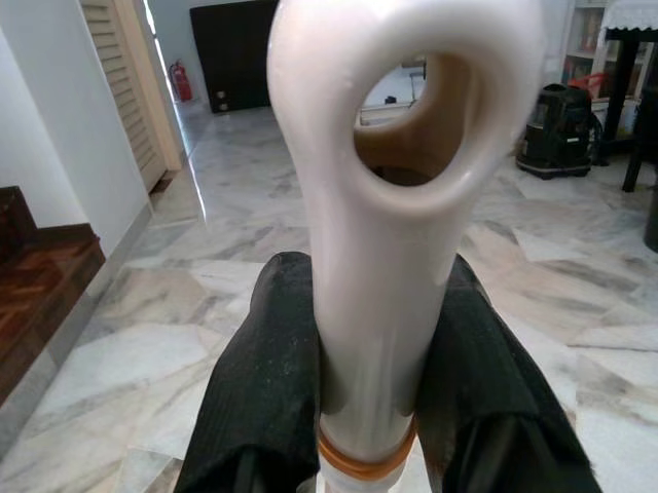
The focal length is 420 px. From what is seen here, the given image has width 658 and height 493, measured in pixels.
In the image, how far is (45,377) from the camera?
113.2 cm

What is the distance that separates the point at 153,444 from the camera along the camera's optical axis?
3.136ft

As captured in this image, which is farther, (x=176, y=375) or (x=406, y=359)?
(x=176, y=375)

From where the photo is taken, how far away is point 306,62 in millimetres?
63

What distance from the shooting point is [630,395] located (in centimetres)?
95.4

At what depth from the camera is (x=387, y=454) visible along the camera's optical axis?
87 mm

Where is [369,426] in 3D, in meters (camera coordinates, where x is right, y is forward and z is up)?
(0.007, 0.079, -0.035)

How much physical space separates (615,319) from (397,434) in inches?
52.25

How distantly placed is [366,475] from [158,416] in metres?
1.096

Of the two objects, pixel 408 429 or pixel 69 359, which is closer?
pixel 408 429

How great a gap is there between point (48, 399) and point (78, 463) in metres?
0.261

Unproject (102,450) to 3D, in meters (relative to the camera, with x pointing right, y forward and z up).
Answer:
(-0.530, 0.955, -0.472)

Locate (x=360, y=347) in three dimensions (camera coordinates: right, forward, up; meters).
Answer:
(0.004, 0.065, -0.016)

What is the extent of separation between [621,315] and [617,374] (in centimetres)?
23.6

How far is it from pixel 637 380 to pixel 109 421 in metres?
1.272

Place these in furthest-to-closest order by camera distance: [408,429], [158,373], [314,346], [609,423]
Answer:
[158,373] > [609,423] > [408,429] > [314,346]

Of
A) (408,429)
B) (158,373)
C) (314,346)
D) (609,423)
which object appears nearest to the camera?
(314,346)

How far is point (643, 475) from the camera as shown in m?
0.823

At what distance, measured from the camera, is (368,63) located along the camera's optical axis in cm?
6.2

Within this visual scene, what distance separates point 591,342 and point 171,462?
3.510ft

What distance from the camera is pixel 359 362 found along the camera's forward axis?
2.63 inches

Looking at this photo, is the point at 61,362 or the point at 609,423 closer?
the point at 609,423

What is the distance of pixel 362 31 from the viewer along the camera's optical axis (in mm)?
58
